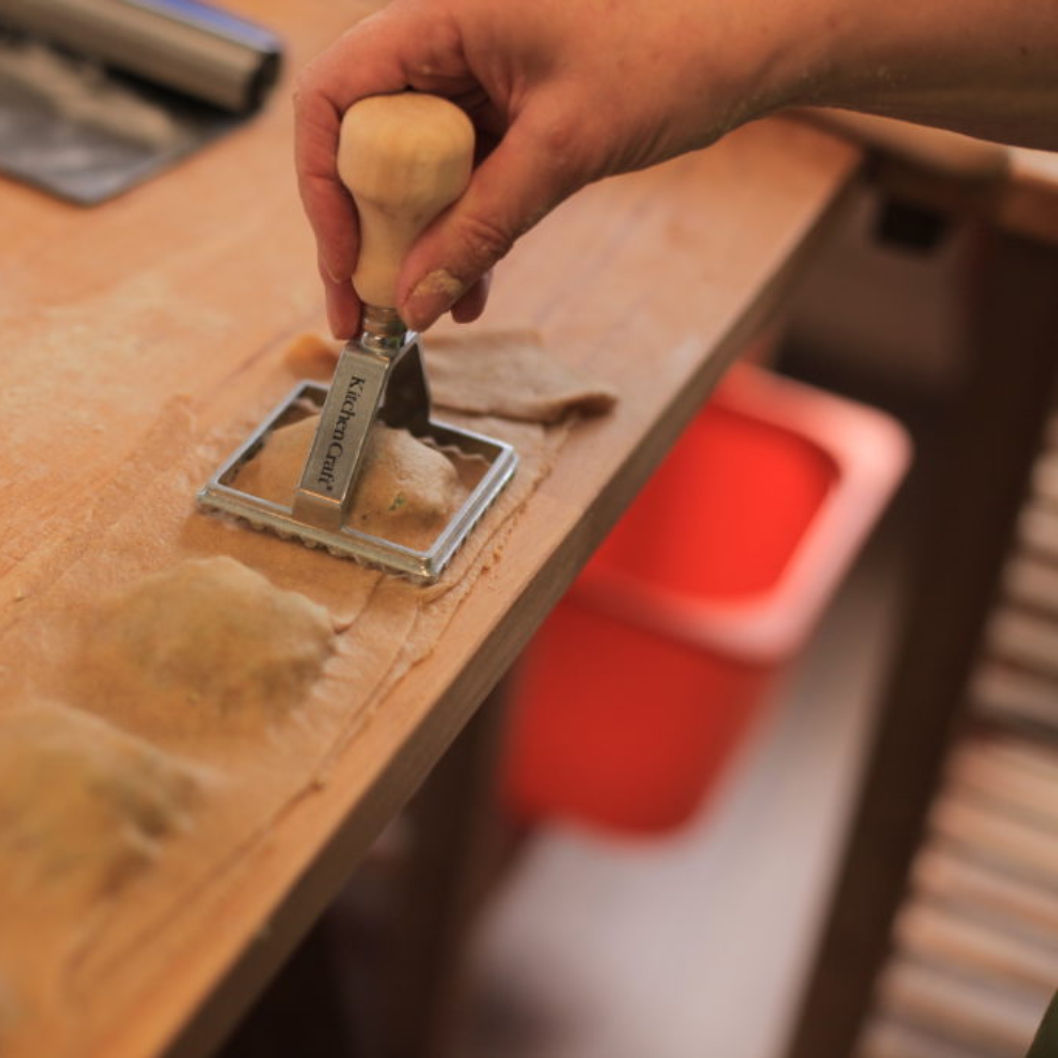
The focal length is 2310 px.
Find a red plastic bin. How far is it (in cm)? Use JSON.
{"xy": [697, 606], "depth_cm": 90.2}
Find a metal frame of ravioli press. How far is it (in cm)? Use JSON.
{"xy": [347, 535], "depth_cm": 55.1}
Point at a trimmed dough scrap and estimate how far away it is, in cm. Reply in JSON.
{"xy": [482, 375], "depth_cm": 61.0}
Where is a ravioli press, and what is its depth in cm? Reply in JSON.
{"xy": [384, 349], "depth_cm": 55.6}
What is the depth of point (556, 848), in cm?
111.0
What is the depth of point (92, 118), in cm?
72.2
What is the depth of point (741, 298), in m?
0.65
